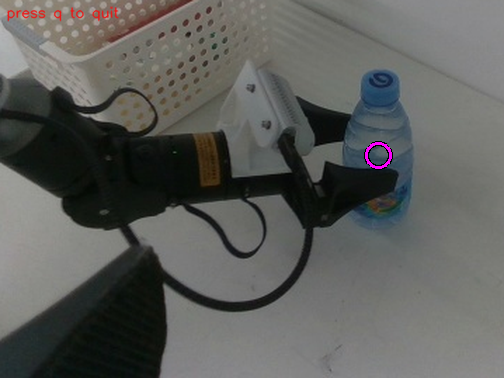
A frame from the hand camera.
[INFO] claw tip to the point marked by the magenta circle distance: 407 millimeters.
